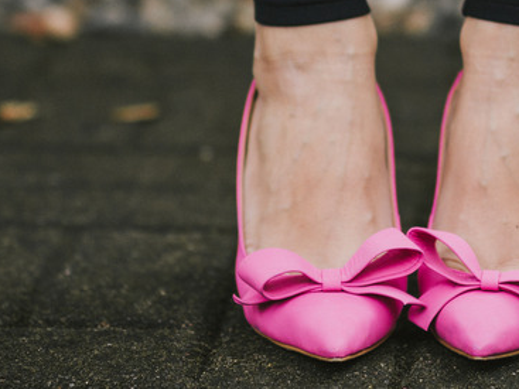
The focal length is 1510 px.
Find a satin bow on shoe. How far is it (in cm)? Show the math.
Pixel: (345, 279)
Edge pixels: (241, 280), (422, 260)
Apparent size = sqrt((422 - 241)**2 + (280 - 260)**2) = 182 px
True size ~ 9.7 cm
Depth = focal length * true size / apparent size = 1510 * 9.7 / 182 = 80.5 cm
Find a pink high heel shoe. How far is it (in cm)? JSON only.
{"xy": [497, 293], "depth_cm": 80.0}
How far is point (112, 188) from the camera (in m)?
1.025
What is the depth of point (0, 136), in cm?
110.9
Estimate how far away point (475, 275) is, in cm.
79.9
